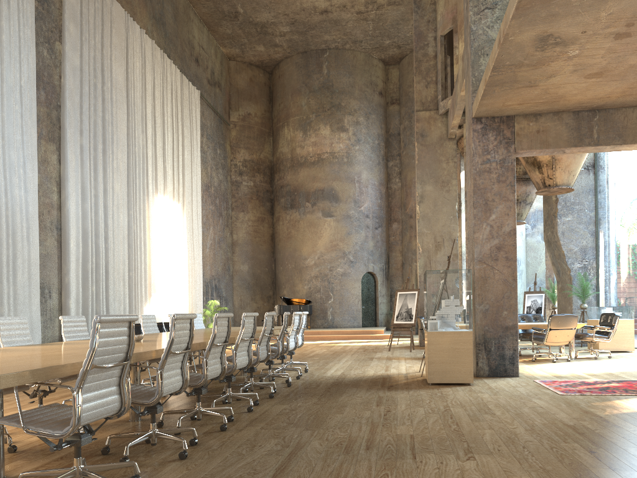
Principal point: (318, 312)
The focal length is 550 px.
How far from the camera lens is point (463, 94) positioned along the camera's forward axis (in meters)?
11.9

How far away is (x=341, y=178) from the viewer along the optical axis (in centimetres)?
2198

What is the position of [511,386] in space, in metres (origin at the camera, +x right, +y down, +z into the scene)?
(2.52, 0.95, 7.13)

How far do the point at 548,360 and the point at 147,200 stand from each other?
10.8 metres

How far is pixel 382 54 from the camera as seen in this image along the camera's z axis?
22520mm

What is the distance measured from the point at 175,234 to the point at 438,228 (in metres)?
7.80

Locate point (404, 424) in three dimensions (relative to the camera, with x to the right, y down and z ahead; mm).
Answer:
(769, 992, 4880)

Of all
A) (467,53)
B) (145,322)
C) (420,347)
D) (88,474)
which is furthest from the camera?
(420,347)

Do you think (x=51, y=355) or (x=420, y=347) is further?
(x=420, y=347)

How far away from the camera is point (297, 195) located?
883 inches

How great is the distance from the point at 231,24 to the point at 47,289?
45.3ft

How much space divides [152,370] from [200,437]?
5940 mm

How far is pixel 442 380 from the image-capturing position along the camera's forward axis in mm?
7307

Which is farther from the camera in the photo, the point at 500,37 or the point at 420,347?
the point at 420,347

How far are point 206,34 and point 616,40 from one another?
17614mm

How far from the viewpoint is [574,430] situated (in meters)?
4.51

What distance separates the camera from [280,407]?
19.1ft

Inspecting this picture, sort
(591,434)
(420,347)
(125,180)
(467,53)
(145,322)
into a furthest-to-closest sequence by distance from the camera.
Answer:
(420,347)
(125,180)
(467,53)
(145,322)
(591,434)

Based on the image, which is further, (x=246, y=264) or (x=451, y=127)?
(x=246, y=264)

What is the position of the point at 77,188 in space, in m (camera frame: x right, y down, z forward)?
(-5.09, -2.63, 11.53)

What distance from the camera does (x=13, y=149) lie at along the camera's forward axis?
9649 mm

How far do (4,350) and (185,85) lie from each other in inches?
610

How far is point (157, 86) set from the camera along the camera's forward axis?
1553 cm
